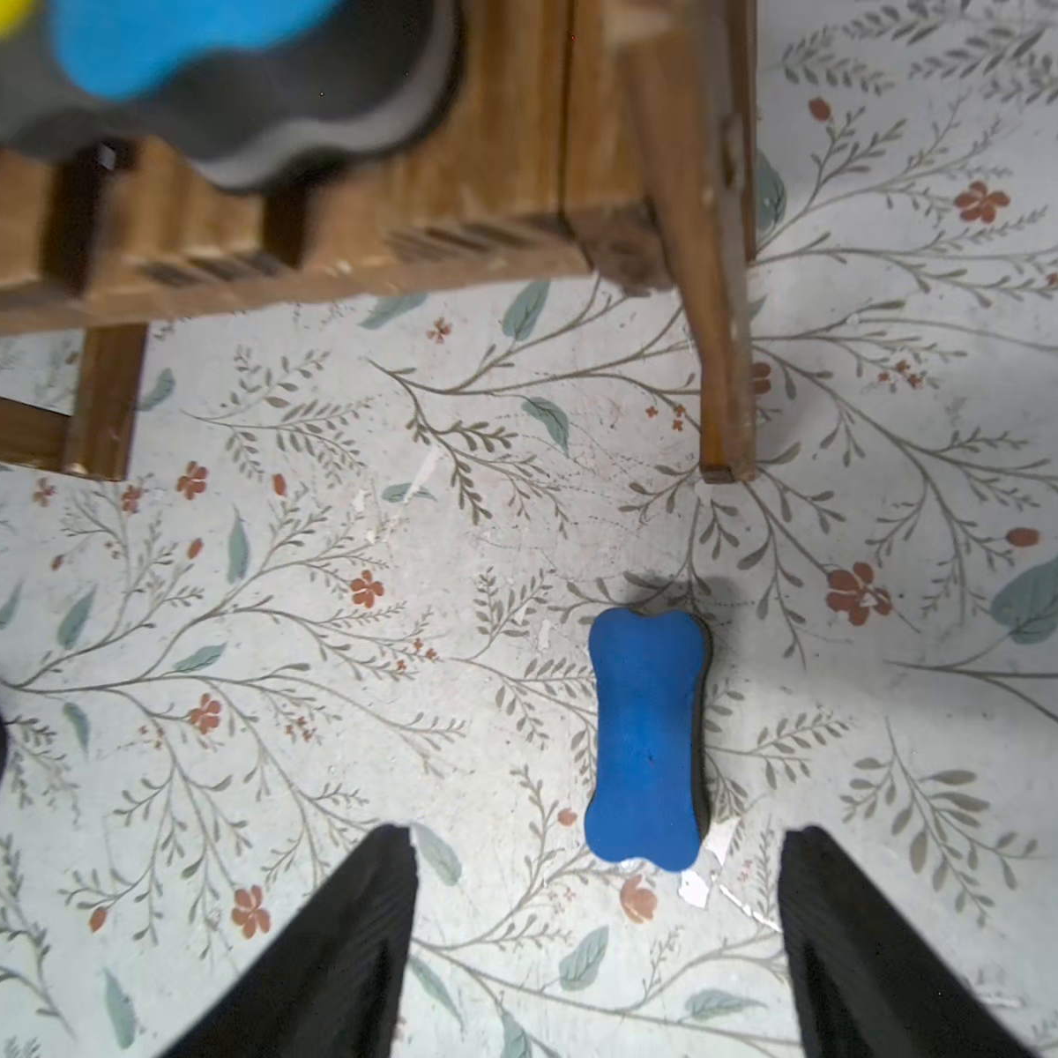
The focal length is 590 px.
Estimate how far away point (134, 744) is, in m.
0.256
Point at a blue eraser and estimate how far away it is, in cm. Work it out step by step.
Pixel: (649, 817)
Opposite edges: (599, 738), (700, 741)
Size in the image = sqrt((700 - 599)^2 + (741 - 738)^2) = 101 px
Real size: about 3.1 cm
Distance = focal length * real size / size in the image = 590 * 3.1 / 101 = 18.1 cm
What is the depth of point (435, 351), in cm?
24.4
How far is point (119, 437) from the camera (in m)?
0.276
